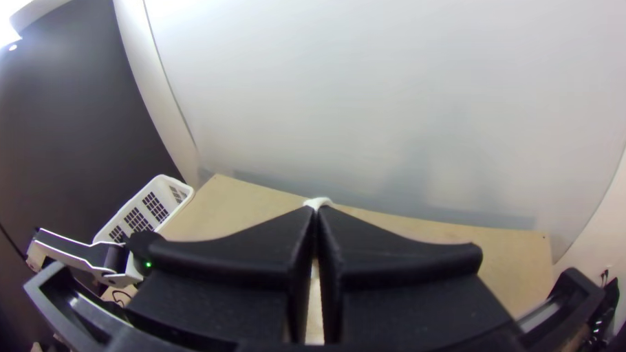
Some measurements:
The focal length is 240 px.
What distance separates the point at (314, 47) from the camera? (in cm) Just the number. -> 54.0
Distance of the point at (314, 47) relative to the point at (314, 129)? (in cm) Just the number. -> 26.0
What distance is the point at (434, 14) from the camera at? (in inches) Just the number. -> 13.9
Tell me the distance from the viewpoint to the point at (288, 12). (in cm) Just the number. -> 49.9
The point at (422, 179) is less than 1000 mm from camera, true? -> Yes
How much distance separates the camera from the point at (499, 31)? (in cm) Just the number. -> 29.8
